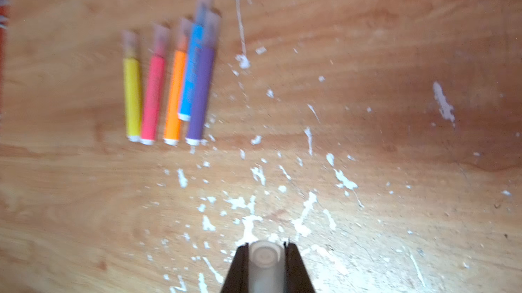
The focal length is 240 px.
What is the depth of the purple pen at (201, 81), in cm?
24.2
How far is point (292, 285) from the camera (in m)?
0.071
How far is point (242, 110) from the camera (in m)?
0.242
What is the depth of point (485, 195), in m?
0.160
